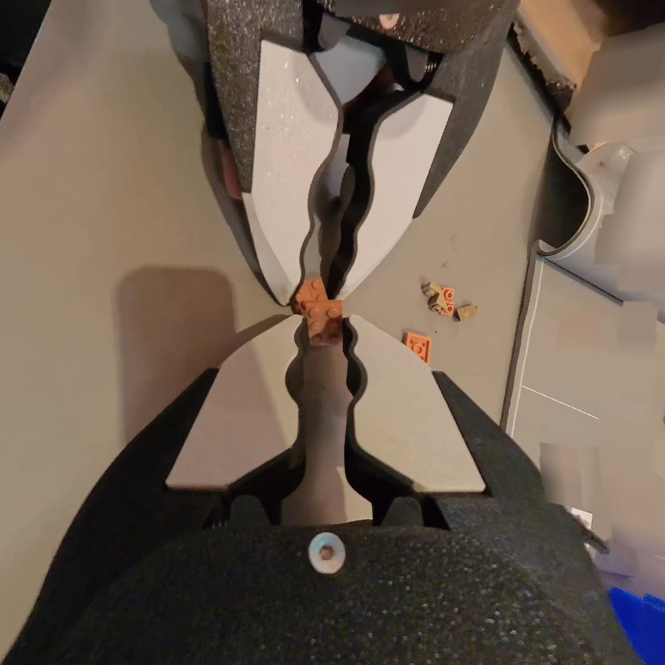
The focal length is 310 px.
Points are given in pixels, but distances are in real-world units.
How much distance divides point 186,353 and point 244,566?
10.9 cm

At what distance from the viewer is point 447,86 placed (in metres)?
0.108

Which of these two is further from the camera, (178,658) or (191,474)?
(191,474)

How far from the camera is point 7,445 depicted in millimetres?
112

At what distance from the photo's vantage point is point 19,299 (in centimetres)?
12.0

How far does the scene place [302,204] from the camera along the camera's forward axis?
0.382ft

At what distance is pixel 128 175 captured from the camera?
141mm

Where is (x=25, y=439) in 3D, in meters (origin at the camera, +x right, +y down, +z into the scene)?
(-0.118, 0.041, 0.114)

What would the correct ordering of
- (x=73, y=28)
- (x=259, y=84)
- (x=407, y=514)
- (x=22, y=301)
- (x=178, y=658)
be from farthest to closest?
(x=73, y=28) → (x=22, y=301) → (x=259, y=84) → (x=407, y=514) → (x=178, y=658)

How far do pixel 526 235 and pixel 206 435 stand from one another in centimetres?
24.1

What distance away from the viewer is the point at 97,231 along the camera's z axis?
134 mm

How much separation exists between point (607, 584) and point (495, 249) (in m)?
0.228

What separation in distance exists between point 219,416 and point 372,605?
5.2 cm

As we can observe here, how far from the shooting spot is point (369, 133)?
0.365 ft

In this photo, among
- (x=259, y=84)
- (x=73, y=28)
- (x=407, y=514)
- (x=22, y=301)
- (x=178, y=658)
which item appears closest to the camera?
(x=178, y=658)

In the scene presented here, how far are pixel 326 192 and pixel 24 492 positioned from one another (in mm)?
189

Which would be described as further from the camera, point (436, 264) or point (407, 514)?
point (436, 264)

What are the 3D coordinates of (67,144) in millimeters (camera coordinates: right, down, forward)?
(-117, -83, 135)

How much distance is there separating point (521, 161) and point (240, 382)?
258 millimetres

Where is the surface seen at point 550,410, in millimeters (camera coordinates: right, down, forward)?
(140, 50, 200)

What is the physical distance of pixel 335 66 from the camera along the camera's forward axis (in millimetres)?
189

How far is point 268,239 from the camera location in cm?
12.0

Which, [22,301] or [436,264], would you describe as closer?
[22,301]
